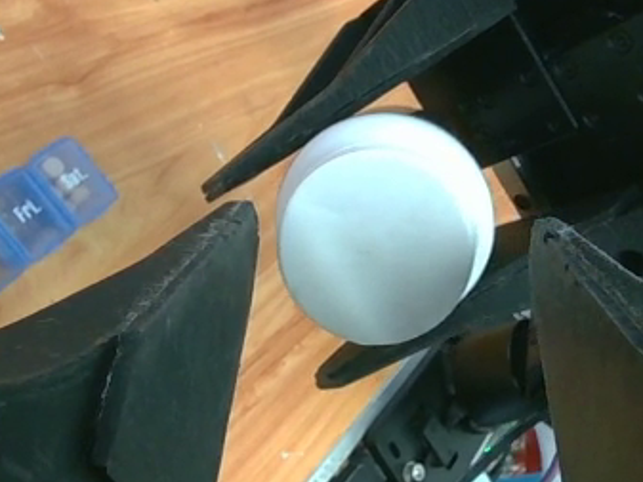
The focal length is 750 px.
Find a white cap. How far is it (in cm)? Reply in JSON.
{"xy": [386, 206], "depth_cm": 14.4}
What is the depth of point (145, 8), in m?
0.45
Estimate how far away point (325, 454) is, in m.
0.42
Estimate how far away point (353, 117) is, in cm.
17.2
